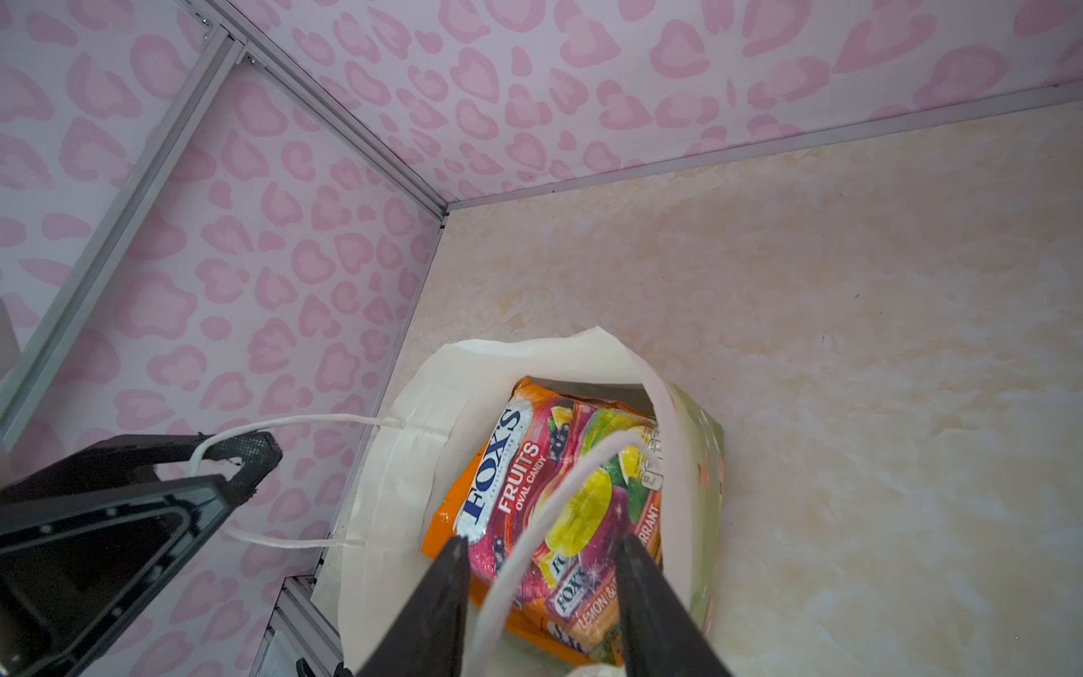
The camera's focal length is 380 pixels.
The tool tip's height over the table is 32.6 centimetres.
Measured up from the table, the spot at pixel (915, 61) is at 4.0 centimetres.
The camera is 41.5 centimetres above the table.
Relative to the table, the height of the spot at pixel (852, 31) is 8.6 centimetres.
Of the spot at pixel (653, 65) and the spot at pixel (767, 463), the spot at pixel (767, 463) is lower.
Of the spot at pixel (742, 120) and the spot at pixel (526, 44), the spot at pixel (526, 44) is higher.
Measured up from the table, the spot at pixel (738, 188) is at 0.0 centimetres.
